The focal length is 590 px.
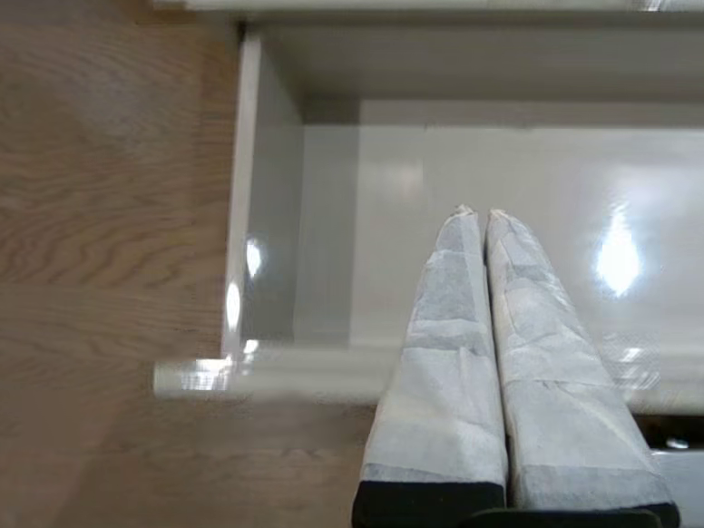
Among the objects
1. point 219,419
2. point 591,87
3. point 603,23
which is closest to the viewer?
point 603,23

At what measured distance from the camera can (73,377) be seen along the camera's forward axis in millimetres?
1100

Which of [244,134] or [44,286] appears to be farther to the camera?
[44,286]

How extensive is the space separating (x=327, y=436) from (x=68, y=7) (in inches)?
37.92

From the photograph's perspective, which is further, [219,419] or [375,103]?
[219,419]

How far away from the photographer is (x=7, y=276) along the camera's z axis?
1157mm

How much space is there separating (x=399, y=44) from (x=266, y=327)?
0.28 meters

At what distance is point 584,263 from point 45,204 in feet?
3.24

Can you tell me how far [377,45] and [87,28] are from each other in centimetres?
90.3

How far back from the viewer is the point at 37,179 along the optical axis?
117.3 centimetres

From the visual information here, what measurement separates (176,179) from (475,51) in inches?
29.02

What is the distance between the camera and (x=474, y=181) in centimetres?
61.9

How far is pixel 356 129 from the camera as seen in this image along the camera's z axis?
65.2 centimetres

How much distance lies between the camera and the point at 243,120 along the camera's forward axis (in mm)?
500

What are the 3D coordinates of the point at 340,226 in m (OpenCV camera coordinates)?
(-0.009, -0.040, 0.637)

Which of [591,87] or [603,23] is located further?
[591,87]

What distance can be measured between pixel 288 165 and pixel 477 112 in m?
0.21

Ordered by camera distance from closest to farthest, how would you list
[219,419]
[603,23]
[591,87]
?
[603,23]
[591,87]
[219,419]

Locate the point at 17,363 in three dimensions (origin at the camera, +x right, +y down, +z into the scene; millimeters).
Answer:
(-585, 176, 1130)

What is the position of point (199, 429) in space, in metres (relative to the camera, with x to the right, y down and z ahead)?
(-0.252, 0.280, 1.040)

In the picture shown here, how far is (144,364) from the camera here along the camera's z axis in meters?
1.07

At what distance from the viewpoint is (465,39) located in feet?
1.63

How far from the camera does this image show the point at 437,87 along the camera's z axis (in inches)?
23.98
